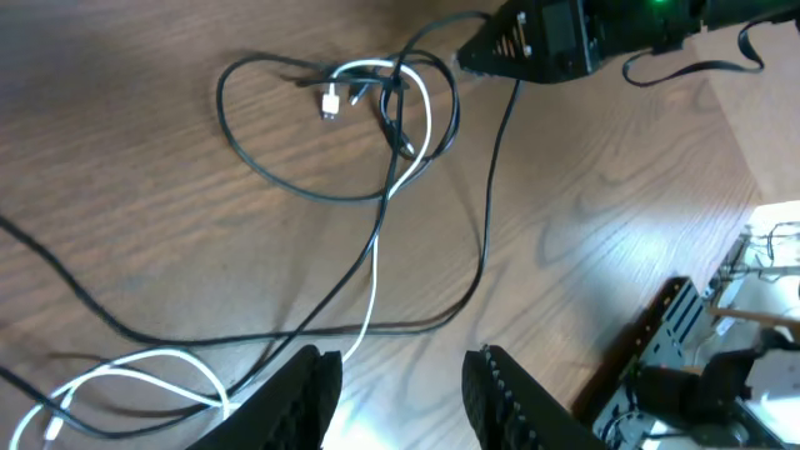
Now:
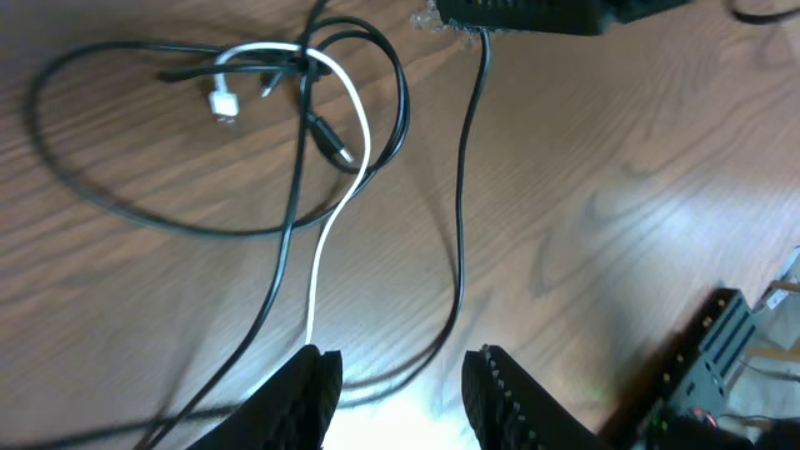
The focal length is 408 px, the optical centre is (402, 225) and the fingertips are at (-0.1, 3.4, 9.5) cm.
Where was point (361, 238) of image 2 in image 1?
[416, 211]
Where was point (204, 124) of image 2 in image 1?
[312, 118]
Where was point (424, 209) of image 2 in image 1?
[456, 197]
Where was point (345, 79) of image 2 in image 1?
[423, 89]
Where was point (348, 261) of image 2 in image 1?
[407, 228]
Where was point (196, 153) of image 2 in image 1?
[307, 138]
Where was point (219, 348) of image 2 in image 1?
[319, 283]
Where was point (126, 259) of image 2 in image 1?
[260, 209]
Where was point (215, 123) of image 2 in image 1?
[320, 118]
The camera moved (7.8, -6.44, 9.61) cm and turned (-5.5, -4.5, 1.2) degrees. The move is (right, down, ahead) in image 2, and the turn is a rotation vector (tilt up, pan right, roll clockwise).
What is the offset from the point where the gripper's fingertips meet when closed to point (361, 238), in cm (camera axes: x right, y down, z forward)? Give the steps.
In image 1: (416, 211)
Lens distortion: small
With the camera's turn undone = (416, 211) rotated by (5.5, 4.5, -1.2) degrees = (448, 171)
Parallax in x = 448 - 361 = 87 px
Pixels from centre = 448 - 402 = 46 px
Depth = (focal length · move right - pixels from centre · move ahead) / parallax = (408 · 7.8 - 46 · 9.61) / 87 = (3182.4 - 442.06) / 87 = 2740.34 / 87 = 31.5 cm
Right of the camera = (x - centre x) · depth / focal length = (361 - 402) · 31.5 / 408 = -3.2 cm
Down from the camera = (y - centre y) · depth / focal length = (238 - 225) · 31.5 / 408 = 1.0 cm
Offset = (right, down, depth) - fingertips = (-3.2, 1.0, 31.5) - (-0.1, 3.4, 9.5) = (-3.1, -2.4, 22.0) cm
If I closed now, would that point be between the fingertips? no
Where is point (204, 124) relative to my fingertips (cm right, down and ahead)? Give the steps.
In image 1: (312, 118)
Lens distortion: small
With the camera's turn undone = (312, 118) rotated by (5.5, 4.5, -1.2) degrees = (340, 78)
Parallax in x = 340 - 204 = 136 px
Pixels from centre = 340 - 402 = -62 px
Depth = (focal length · move right - pixels from centre · move ahead) / parallax = (408 · 7.8 - (-62) · 9.61) / 136 = (3182.4 - (-595.82)) / 136 = 3778.22 / 136 = 27.8 cm
Right of the camera ≈ -13.7 cm
Down from the camera ≈ -7.0 cm
Offset = (right, down, depth) - fingertips = (-13.7, -7.0, 27.8) - (-0.1, 3.4, 9.5) = (-13.6, -10.4, 18.3) cm
If I closed now, would that point be between the fingertips? no
